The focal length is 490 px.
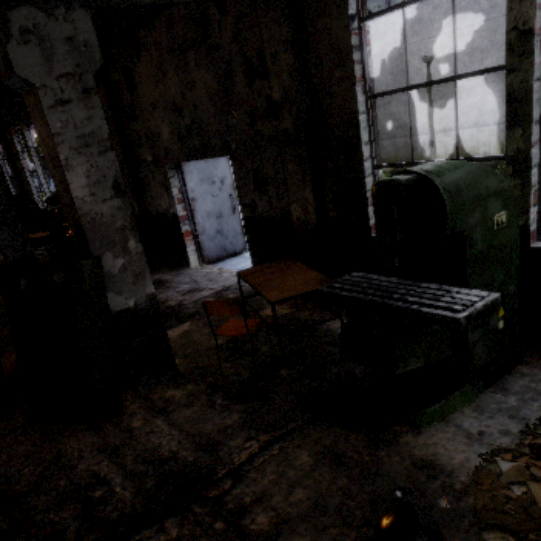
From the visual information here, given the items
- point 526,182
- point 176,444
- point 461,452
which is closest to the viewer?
point 461,452

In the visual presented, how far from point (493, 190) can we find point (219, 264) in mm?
7590

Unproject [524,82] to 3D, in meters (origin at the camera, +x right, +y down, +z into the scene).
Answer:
(2.16, -1.56, 4.61)

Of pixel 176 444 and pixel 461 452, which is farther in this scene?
pixel 176 444

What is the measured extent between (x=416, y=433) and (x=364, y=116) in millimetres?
3792

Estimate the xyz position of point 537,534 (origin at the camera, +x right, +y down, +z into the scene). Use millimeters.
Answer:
(1618, 1609, 2870)

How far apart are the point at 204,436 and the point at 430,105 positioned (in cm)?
1164

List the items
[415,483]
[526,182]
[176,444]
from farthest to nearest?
[526,182]
[176,444]
[415,483]

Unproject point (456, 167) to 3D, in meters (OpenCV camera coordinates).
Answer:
(1.45, -0.77, 4.09)

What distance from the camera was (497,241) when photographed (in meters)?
4.33

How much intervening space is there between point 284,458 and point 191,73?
675 cm

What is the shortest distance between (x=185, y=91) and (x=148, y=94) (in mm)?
1423

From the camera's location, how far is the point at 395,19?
55.5 ft

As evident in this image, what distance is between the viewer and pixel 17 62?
454 centimetres

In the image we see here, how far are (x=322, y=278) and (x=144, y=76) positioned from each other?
246 inches

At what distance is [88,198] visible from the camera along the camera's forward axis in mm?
4994

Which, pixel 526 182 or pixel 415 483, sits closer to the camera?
pixel 415 483

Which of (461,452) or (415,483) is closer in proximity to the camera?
(415,483)

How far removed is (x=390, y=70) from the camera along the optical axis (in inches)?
690

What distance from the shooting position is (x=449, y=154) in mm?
16683

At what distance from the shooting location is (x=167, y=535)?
3.34 metres

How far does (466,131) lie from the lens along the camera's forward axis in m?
16.0

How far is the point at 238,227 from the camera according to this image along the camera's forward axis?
11.5m
